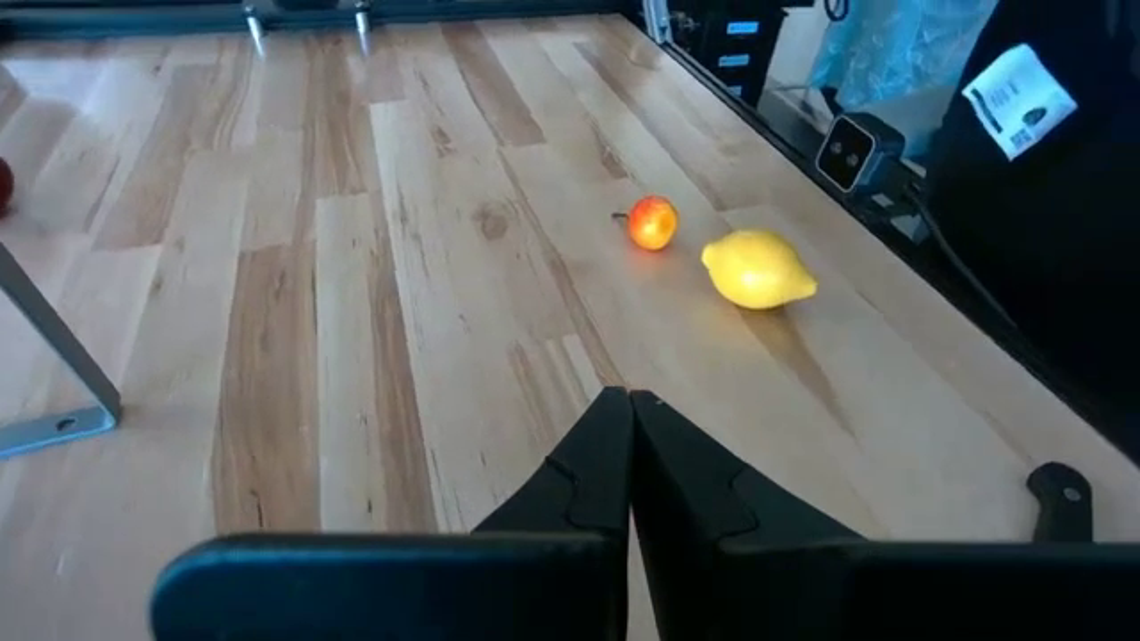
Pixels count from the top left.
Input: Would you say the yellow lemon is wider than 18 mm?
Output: yes
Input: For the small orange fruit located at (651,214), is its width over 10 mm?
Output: yes
